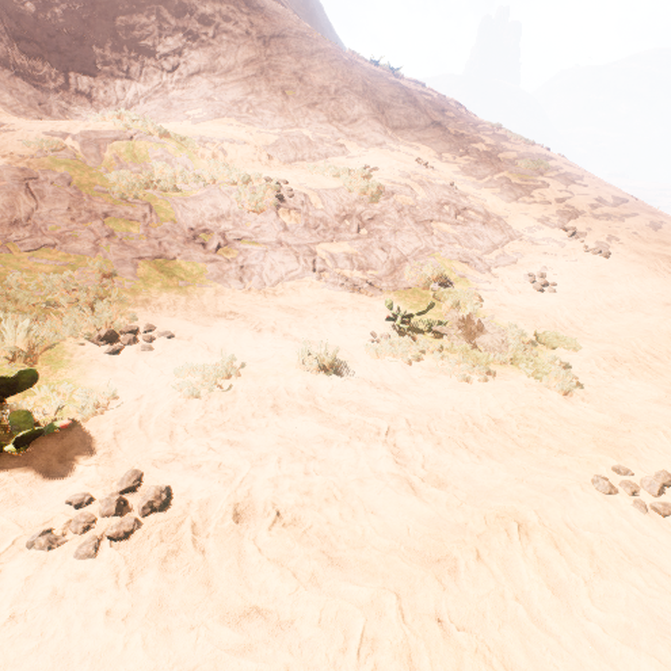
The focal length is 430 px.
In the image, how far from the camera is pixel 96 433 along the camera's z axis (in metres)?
3.55

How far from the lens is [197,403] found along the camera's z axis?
4132 millimetres

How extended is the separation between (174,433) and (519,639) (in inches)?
110

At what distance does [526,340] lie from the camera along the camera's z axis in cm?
697

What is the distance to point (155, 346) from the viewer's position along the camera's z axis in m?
5.15

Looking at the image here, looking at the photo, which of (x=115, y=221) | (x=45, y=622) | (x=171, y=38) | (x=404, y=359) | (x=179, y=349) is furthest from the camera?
(x=171, y=38)

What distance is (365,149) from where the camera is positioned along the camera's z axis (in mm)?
12452

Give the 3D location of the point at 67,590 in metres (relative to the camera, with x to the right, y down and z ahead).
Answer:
(-1.36, 1.29, 2.30)

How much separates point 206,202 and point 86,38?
8.93 metres

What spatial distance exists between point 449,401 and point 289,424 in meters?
1.88

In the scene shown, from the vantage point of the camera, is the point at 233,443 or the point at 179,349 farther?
the point at 179,349

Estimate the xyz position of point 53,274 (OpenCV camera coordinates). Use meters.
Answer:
(-3.63, -0.80, 5.72)

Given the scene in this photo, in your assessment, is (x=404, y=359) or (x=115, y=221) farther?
(x=115, y=221)

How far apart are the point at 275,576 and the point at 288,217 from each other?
714 centimetres

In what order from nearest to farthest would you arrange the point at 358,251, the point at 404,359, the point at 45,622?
the point at 45,622, the point at 404,359, the point at 358,251

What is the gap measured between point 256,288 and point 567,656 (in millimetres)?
6009

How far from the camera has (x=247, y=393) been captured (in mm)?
4447

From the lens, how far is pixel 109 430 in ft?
11.8

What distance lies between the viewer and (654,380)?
6.09 metres

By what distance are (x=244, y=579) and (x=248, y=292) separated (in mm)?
5029

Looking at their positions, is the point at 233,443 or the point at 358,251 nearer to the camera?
the point at 233,443

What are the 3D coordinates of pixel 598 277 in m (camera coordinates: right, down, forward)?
(5.98, -1.33, 9.59)

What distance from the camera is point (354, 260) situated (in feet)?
27.2
